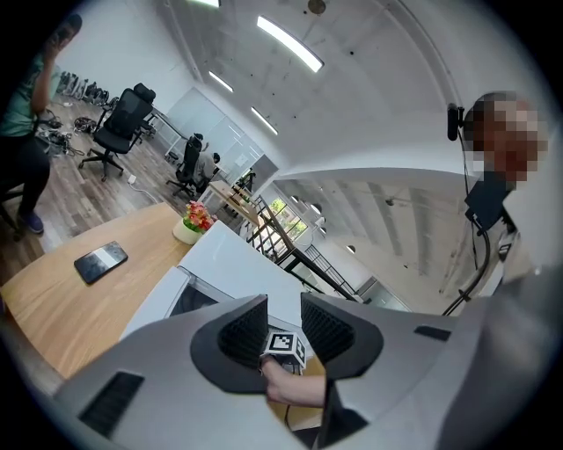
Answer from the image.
1. i need the depth for pixel (277, 112)
(in feet) Number only.
11.5
2. I'd like the distance from the camera to pixel (278, 335). (in feet) Number only.
0.9
3. which is nearer, pixel (229, 137) or pixel (325, 165)
pixel (325, 165)
4. Depth of pixel (233, 219) from the viewer (feet)? Number only.
12.4
5. Estimate the true distance between pixel (278, 335) and pixel (229, 137). (in feet) Number only.
17.8
